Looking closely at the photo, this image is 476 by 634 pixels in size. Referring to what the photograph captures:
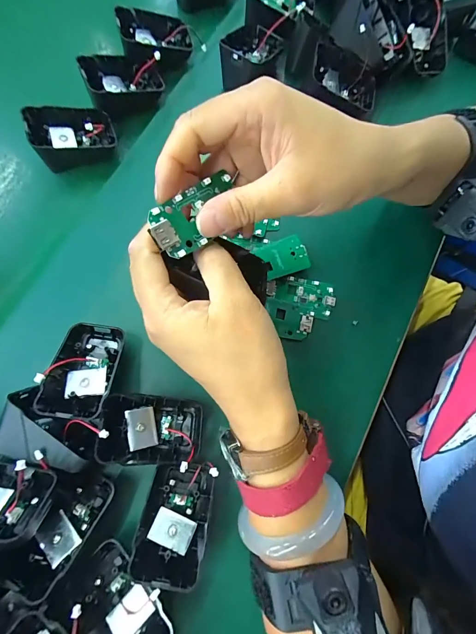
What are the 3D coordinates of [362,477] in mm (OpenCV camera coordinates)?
(145, 186, 381)

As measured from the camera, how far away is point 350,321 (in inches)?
11.24

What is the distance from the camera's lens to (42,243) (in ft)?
1.000

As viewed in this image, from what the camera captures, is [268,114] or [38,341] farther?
[38,341]

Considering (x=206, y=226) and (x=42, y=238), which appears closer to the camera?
(x=206, y=226)

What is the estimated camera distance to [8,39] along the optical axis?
755 millimetres

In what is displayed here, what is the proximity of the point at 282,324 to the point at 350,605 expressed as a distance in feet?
0.580

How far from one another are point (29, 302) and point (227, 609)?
290 mm

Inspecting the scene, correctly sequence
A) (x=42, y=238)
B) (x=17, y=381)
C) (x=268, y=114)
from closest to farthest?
(x=268, y=114) < (x=17, y=381) < (x=42, y=238)

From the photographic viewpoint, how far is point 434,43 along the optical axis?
333 millimetres

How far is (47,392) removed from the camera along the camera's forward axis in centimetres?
22.5

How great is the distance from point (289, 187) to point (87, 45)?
1.002m

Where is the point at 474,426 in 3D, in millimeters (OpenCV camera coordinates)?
(131, 61, 182)

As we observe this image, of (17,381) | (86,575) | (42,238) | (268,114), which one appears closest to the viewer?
(268,114)

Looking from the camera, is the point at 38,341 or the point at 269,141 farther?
the point at 38,341

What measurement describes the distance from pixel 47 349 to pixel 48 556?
0.523ft

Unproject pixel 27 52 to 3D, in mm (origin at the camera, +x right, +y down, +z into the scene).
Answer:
(-500, -630, 781)

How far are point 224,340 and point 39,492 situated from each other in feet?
0.531

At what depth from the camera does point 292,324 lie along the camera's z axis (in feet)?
0.894

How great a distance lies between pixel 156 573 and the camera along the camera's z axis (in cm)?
20.0

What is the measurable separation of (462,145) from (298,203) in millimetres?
131

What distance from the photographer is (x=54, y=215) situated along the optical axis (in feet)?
1.011

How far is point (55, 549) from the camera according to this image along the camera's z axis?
0.211 m
